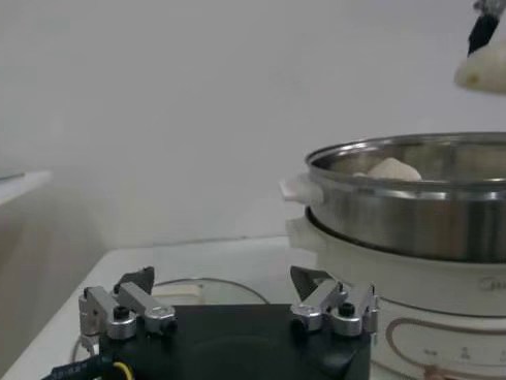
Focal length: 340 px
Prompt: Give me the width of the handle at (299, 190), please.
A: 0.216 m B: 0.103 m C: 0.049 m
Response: C

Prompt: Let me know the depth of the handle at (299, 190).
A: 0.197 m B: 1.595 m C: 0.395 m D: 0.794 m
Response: C

